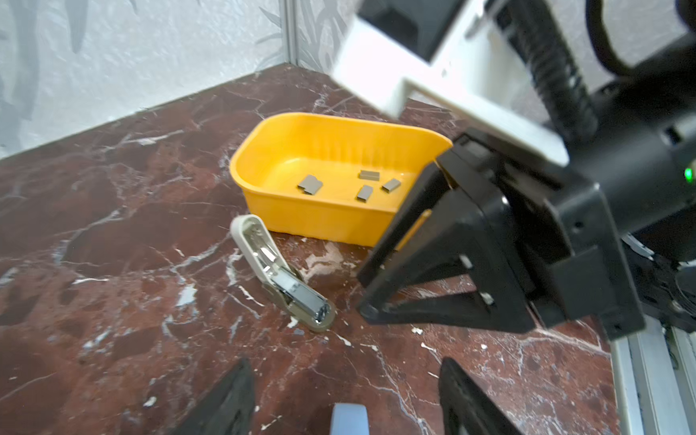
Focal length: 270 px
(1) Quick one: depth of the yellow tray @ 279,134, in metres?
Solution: 0.354
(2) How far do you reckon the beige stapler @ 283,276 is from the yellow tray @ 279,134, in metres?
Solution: 0.196
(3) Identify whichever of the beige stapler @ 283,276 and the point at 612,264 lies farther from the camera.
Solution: beige stapler @ 283,276
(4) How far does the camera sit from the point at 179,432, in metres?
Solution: 0.062
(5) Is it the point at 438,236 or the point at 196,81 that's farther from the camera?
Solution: point at 196,81
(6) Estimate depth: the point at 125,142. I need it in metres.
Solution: 0.402
